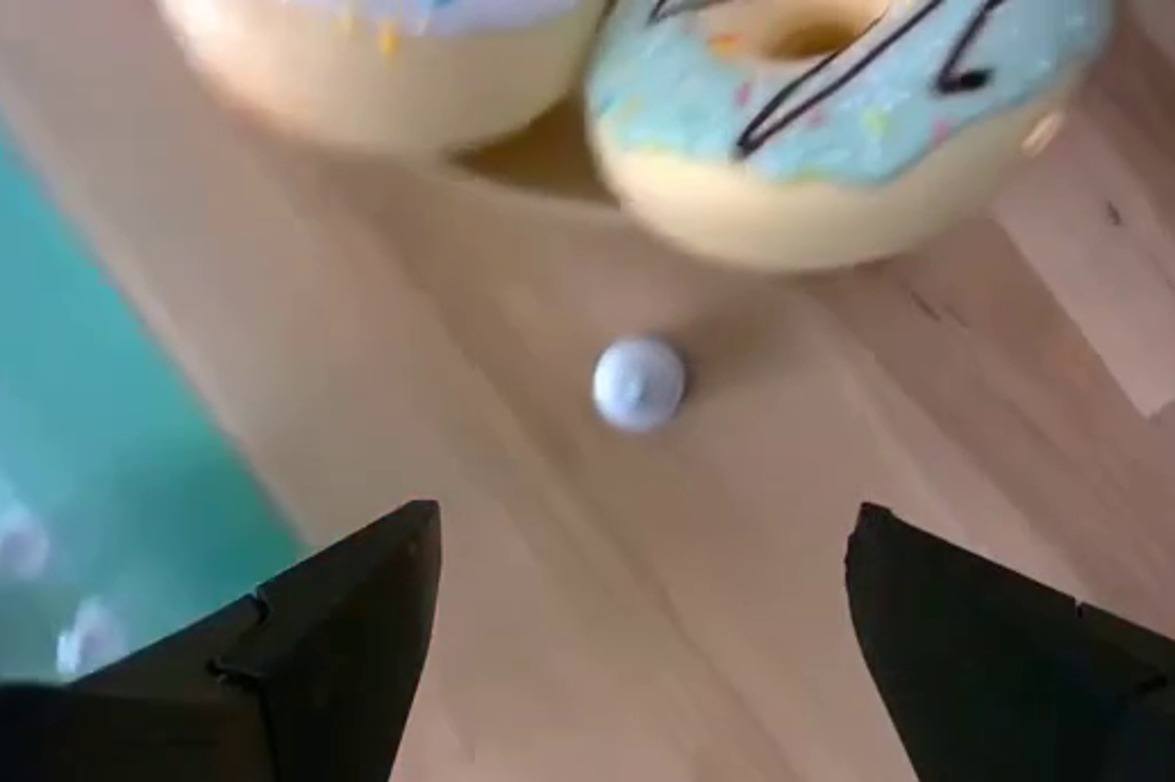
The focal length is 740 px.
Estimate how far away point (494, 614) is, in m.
0.187
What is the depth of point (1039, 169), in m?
0.155
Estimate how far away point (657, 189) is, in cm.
11.9
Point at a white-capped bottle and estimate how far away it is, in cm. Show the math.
Pixel: (639, 383)
Edge pixels: (594, 385), (685, 385)
Span in pixels = 685 - 594 = 91 px
True span ≈ 1.8 cm
Distance = focal length × true span / span in pixels = 740 × 1.8 / 91 = 14.6 cm
